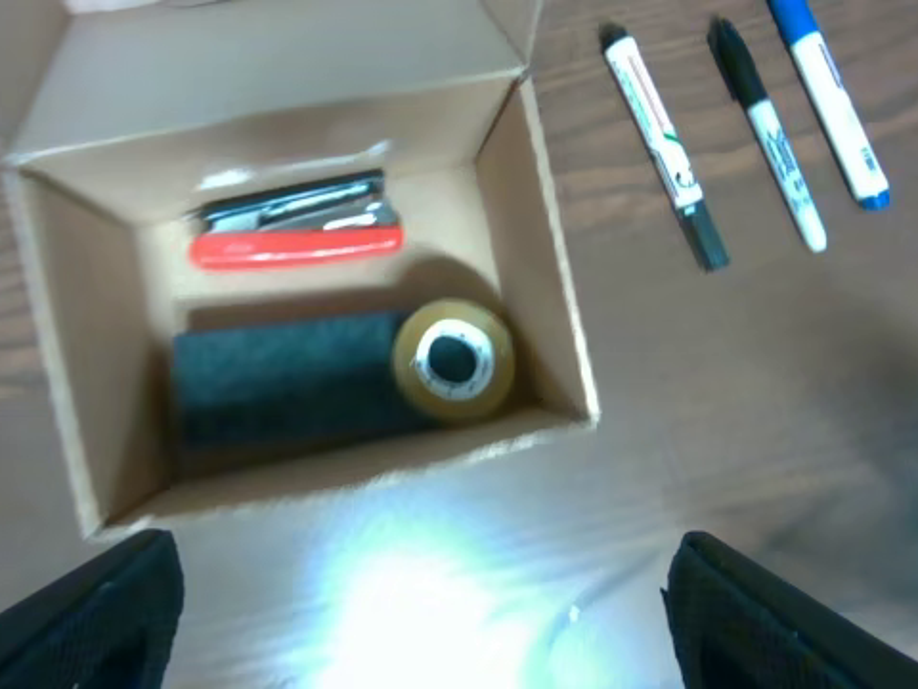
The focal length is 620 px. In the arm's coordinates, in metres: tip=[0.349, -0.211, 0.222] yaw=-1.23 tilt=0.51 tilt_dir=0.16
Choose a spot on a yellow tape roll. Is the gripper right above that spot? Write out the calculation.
Yellow tape roll: pixel (456, 366)
Going straight down, the gripper lands at: (374, 433)
Error right in the image ≈ 0.037 m
Error up in the image ≈ 0.033 m
Image right, in the arm's axes = (cos(yaw), sin(yaw)) = (cos(-1.23), sin(-1.23)) = (0.334, -0.942)
Image up, in the arm's axes = (-sin(yaw), cos(yaw)) = (0.942, 0.334)
Move = error right × image right + error up × image up = 0.037 × (0.334, -0.942) + 0.033 × (0.942, 0.334) = (0.043, -0.024) m
New position = tip + move = (0.349, -0.211) + (0.043, -0.024) = (0.392, -0.235) m
Length of the move = √(0.043² + (-0.024)²) = 0.049 m
Lined up (within 0.02 m)? 0.049 ≥ 0.02, so no
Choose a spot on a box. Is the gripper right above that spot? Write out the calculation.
Box: pixel (157, 108)
Going straight down, the gripper lands at: (374, 433)
Error right in the image ≈ -0.084 m
Error up in the image ≈ 0.127 m
Image right, in the arm's axes = (cos(yaw), sin(yaw)) = (cos(-1.23), sin(-1.23)) = (0.334, -0.942)
Image up, in the arm's axes = (-sin(yaw), cos(yaw)) = (0.942, 0.334)
Move = error right × image right + error up × image up = -0.084 × (0.334, -0.942) + 0.127 × (0.942, 0.334) = (0.092, 0.122) m
New position = tip + move = (0.349, -0.211) + (0.092, 0.122) = (0.441, -0.089) m
Length of the move = √(0.092² + 0.122²) = 0.153 m
Lined up (within 0.02 m)? 0.153 ≥ 0.02, so no
